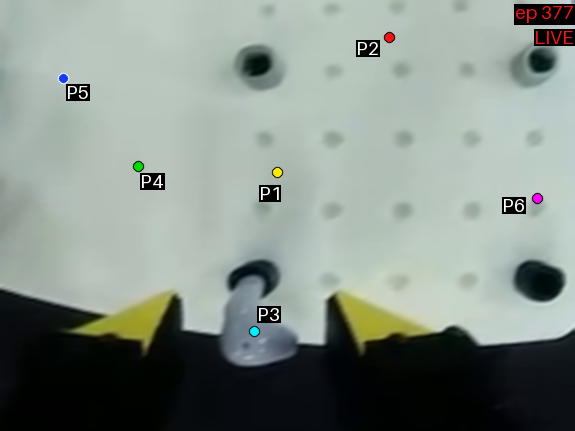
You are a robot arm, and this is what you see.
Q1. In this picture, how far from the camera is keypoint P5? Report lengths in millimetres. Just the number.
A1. 144

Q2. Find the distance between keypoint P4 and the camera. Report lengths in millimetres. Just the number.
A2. 139

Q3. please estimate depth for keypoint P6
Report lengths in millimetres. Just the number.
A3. 118

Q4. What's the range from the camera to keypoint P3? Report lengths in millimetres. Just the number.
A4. 100

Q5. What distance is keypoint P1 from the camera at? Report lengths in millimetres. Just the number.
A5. 131

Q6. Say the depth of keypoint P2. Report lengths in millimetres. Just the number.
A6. 123

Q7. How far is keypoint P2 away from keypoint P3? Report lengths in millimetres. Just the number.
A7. 89

